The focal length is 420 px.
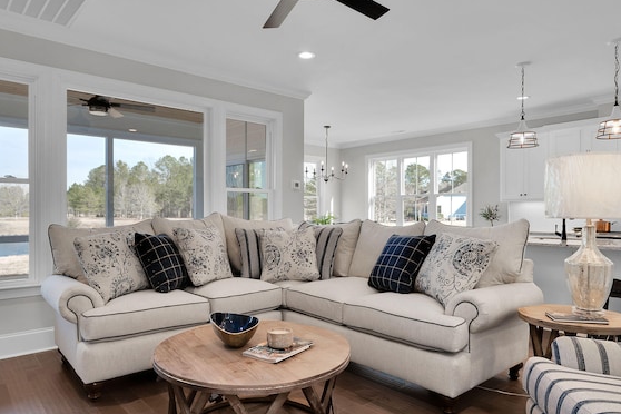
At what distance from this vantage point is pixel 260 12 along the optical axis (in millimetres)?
3233

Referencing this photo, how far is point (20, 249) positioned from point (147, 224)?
1.06 m

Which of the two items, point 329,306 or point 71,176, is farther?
point 71,176

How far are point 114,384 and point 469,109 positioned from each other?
5.76 m

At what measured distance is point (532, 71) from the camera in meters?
4.60

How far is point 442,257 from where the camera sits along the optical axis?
279cm

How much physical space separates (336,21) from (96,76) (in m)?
2.17

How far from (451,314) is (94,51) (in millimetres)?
3601

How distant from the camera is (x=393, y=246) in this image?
3.12 meters

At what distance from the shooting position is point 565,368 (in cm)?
161

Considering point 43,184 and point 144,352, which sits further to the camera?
point 43,184

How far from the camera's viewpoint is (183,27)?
3435mm

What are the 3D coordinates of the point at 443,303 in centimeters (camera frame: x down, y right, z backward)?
(59, 81, -260)

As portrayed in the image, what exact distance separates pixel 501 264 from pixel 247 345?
1.76 m

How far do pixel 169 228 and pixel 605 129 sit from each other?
421 cm

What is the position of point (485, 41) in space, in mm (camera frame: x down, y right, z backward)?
(-1465, 1551, -3790)

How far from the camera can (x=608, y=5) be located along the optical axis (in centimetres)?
312

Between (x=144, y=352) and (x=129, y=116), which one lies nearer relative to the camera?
(x=144, y=352)

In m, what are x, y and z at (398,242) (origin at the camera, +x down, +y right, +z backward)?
(0.26, 0.65, -3.12)

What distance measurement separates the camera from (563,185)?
215cm

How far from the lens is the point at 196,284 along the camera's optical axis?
317 cm

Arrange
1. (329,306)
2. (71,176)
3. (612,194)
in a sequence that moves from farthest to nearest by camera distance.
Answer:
(71,176) > (329,306) > (612,194)

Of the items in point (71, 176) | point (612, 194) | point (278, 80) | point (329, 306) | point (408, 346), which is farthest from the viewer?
point (278, 80)
